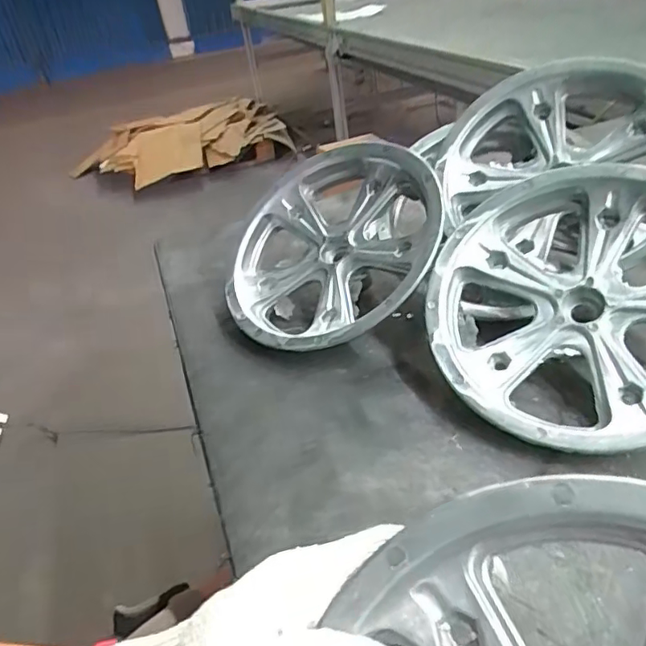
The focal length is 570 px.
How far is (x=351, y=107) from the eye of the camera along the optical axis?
266.2 centimetres

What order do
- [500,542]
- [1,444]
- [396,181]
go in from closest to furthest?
[500,542], [396,181], [1,444]

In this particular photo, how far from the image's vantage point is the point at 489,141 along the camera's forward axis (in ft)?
1.819

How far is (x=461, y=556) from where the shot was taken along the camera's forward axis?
0.690 feet

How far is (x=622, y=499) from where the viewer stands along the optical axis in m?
0.196

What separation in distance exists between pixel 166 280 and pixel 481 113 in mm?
375

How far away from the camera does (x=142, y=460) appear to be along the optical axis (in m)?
1.597

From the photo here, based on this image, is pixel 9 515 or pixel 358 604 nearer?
pixel 358 604

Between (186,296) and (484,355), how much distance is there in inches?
12.54

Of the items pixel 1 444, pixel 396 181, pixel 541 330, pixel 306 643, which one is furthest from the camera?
pixel 1 444

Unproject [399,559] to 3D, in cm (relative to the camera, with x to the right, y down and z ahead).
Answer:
(2.8, 8.7, 20.9)

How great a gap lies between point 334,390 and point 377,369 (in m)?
0.041

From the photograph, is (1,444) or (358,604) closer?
(358,604)

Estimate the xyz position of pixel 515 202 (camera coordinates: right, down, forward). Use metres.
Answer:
(0.150, -0.093, 0.441)

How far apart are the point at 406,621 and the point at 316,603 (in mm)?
34

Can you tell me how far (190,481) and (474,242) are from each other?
139.0 centimetres

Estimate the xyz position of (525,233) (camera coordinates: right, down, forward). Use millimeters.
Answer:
(176, -78, 491)

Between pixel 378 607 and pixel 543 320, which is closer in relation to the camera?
pixel 378 607

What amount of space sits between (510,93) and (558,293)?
0.716ft

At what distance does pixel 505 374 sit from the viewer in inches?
15.84

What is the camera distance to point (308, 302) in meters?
0.537

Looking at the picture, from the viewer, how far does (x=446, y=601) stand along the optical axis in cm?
21.0

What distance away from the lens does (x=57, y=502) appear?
1.631m
